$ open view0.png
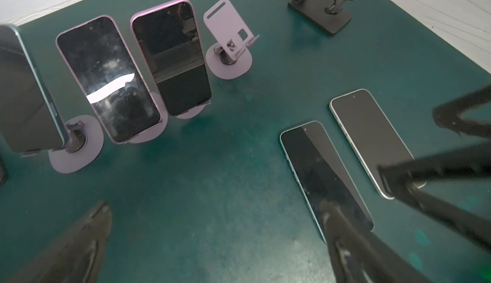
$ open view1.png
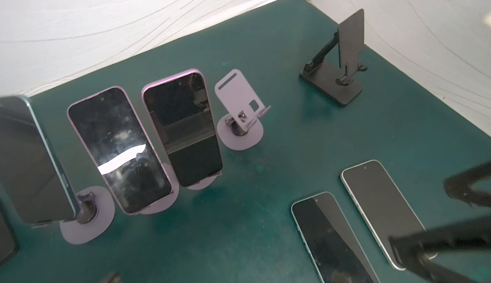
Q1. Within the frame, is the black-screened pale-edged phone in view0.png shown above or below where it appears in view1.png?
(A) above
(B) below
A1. (A)

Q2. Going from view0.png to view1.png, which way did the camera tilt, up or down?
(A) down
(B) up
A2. (B)

